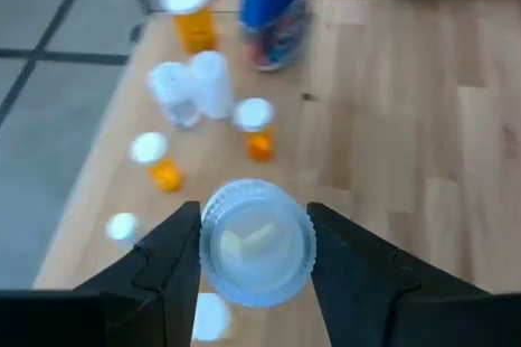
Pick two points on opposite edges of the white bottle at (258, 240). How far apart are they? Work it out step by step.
True span ~ 3.2 cm
Opposite edges: (258, 179), (258, 306)
Apparent span = 306 - 179 = 127 px
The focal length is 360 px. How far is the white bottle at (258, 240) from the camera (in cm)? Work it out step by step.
Distance = focal length * true span / apparent span = 360 * 3.2 / 127 = 9.1 cm
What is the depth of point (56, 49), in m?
2.025
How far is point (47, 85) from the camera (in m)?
1.893
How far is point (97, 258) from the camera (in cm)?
30.2
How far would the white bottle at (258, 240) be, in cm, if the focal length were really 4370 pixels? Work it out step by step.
Distance = focal length * true span / apparent span = 4370 * 3.2 / 127 = 110.1 cm
